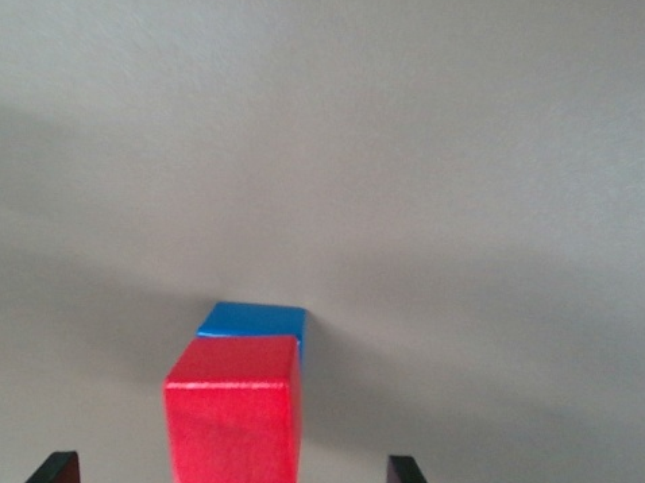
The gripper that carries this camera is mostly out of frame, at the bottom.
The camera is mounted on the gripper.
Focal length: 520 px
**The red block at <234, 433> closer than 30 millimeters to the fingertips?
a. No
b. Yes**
a

